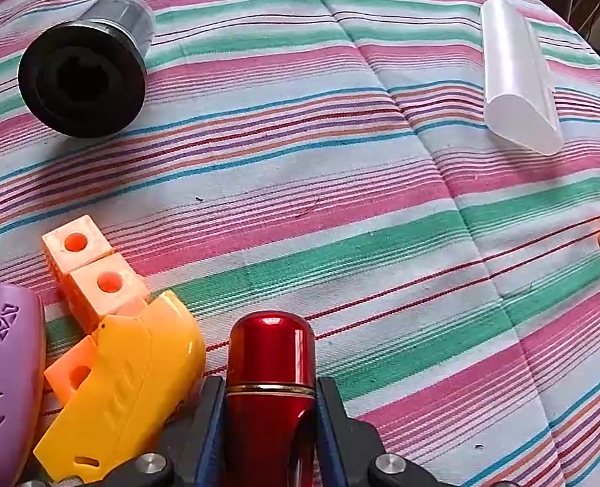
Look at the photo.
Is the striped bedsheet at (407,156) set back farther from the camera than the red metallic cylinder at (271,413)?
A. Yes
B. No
A
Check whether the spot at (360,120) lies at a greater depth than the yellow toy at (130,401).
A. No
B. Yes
B
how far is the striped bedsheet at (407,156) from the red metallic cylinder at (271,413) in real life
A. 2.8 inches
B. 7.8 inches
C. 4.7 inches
C
